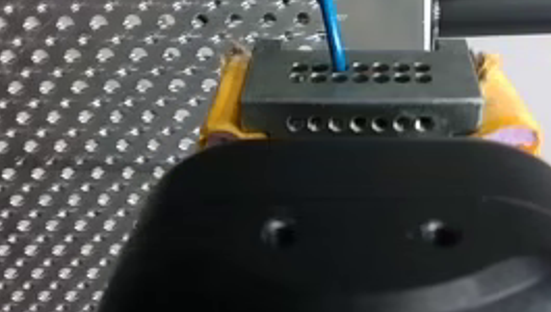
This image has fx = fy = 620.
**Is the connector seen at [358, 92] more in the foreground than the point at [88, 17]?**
Yes.

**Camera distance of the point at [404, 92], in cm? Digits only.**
11.1

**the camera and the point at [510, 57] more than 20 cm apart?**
Yes.

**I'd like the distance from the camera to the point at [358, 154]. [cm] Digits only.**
8.1

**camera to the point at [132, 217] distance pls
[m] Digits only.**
0.441

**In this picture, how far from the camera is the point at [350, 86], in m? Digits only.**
0.113

